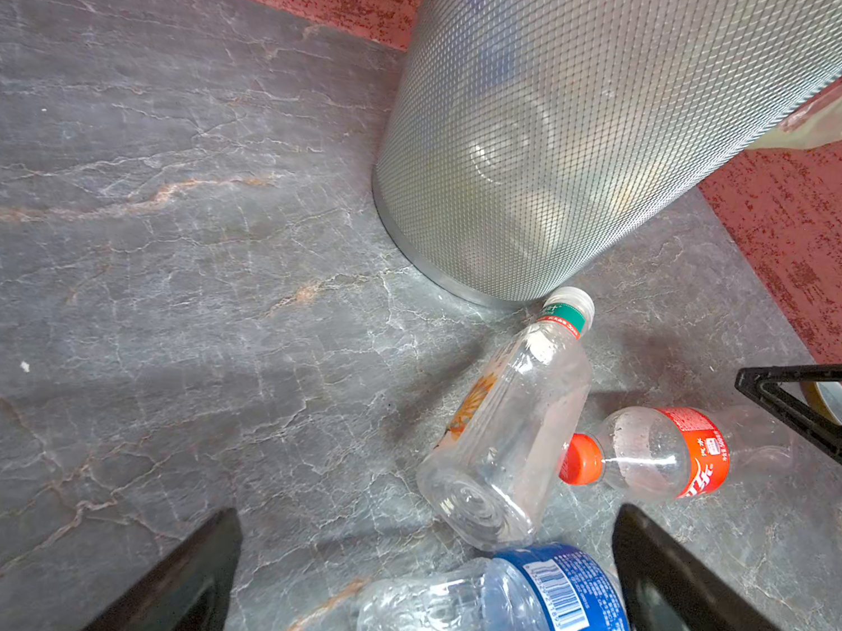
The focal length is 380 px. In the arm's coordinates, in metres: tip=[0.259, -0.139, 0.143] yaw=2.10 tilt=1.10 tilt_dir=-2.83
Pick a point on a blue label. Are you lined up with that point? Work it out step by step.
Blue label: pixel (567, 577)
Where the gripper would land if lowered straight down: (320, 561)
Gap right in the picture ≈ 0.110 m
Gap up in the picture ≈ -0.009 m
Picture right, in the arm's axes = (cos(yaw), sin(yaw)) = (cos(2.10), sin(2.10)) = (-0.505, 0.863)
Picture up, in the arm's axes = (-sin(yaw), cos(yaw)) = (-0.863, -0.505)
Move = gap right × picture right + gap up × picture up = 0.110 × (-0.505, 0.863) + (-0.009) × (-0.863, -0.505) = (-0.048, 0.099) m
New position = tip + move = (0.259, -0.139) + (-0.048, 0.099) = (0.211, -0.040) m
Distance to move = √((-0.048)² + 0.099²) = 0.110 m
Lined up (within 0.02 m)? 0.110 ≥ 0.02, so no
